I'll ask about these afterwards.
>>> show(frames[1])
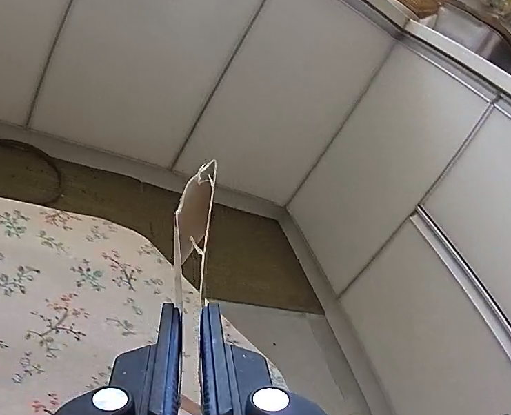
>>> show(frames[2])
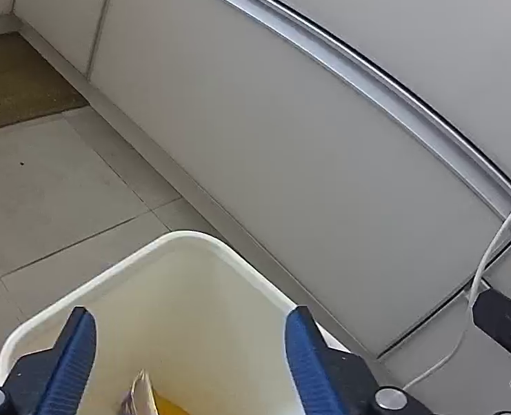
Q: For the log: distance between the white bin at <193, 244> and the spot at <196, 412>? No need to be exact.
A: Approximately 0.26 m
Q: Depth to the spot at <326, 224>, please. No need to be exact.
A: Approximately 0.58 m
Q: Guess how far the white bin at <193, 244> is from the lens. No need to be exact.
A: Approximately 0.36 m
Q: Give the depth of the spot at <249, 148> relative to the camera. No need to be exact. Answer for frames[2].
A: Approximately 0.61 m
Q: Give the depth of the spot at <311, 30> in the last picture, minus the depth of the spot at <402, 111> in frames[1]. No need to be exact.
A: -0.55 m
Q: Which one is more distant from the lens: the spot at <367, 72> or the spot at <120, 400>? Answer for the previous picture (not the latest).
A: The spot at <367, 72>
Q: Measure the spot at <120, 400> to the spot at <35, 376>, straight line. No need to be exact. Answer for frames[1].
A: Approximately 0.32 m
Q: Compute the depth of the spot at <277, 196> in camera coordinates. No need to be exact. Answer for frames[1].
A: Approximately 1.32 m
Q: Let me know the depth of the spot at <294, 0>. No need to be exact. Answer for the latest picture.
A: Approximately 0.49 m
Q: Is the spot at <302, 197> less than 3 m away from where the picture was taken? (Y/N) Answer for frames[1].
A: Y
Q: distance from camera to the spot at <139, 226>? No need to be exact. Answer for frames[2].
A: Approximately 0.70 m
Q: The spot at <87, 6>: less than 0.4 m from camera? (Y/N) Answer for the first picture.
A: N
